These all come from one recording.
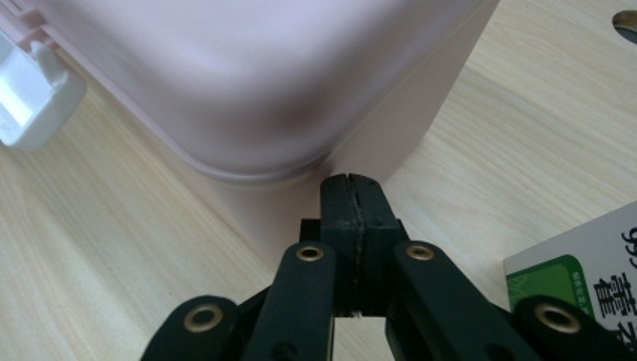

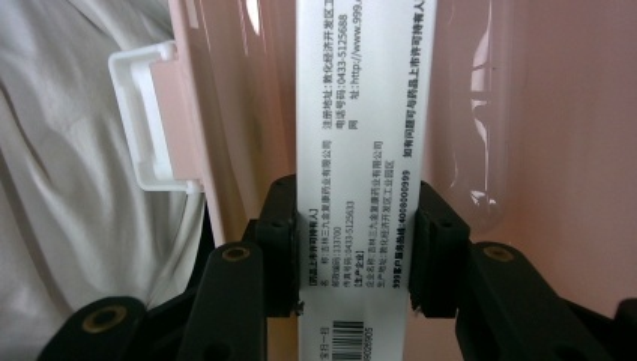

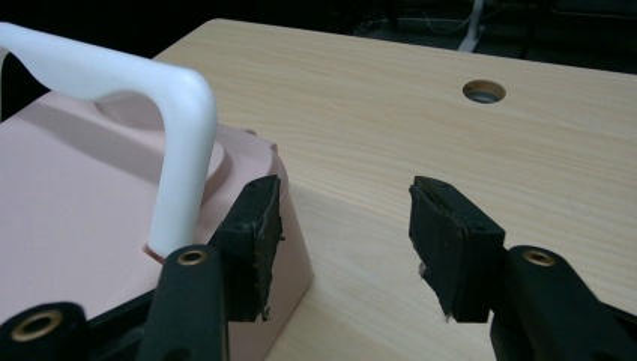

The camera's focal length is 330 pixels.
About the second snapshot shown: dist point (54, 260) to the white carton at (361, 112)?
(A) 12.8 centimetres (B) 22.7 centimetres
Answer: (B)
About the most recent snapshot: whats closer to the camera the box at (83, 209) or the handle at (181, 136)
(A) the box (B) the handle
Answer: (B)
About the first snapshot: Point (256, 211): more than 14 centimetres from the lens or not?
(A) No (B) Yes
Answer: (A)
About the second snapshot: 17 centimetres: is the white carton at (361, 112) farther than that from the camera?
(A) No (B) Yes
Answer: (A)
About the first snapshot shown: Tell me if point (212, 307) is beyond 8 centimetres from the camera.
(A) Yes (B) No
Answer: (B)
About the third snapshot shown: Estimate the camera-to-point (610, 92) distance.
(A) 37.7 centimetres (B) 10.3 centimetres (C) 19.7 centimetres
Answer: (A)
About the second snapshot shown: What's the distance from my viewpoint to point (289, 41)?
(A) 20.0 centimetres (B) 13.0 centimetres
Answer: (A)
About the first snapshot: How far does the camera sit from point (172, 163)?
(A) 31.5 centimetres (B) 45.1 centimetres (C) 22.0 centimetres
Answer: (C)
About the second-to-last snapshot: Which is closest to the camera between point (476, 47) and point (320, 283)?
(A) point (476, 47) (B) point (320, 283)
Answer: (B)
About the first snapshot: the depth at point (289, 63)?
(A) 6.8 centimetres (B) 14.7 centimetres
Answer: (A)
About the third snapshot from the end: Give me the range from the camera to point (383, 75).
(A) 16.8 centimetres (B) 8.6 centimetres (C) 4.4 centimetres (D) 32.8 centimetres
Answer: (B)
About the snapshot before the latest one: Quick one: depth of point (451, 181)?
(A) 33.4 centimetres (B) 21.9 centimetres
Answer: (B)
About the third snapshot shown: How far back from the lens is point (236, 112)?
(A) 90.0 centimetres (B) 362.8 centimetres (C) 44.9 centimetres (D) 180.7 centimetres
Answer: (C)
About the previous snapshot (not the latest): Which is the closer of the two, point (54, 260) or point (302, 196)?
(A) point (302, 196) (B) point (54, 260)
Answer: (A)
